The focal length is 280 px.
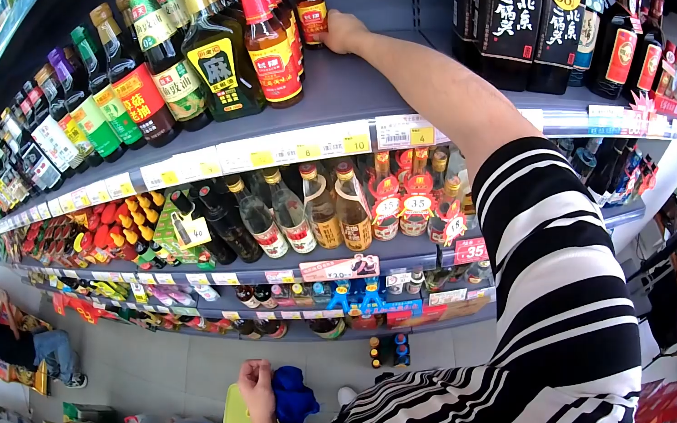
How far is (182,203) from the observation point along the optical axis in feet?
1.713

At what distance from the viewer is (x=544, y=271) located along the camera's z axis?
0.420 feet

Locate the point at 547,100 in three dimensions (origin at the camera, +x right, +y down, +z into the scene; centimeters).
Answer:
(29.6, -15.5, 28.9)

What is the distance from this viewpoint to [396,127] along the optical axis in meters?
0.315

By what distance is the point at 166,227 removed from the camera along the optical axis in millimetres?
605

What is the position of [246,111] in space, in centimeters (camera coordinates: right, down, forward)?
(-12.6, -13.6, 35.0)

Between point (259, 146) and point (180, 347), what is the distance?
1673 millimetres

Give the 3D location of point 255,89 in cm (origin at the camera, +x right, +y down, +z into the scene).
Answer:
(-10.8, -16.0, 33.0)

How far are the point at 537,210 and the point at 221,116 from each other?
15.08 inches

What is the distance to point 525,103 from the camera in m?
0.293

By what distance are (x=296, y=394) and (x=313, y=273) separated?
0.303m

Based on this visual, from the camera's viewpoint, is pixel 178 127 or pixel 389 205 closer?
pixel 178 127

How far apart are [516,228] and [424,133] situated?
0.194 meters

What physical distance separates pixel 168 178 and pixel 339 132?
0.254 metres

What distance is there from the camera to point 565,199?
0.137 meters

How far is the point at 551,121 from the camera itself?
11.31 inches

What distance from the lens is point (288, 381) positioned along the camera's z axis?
0.401m

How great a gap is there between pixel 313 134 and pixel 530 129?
23.6 cm

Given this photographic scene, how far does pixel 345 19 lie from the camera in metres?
0.343
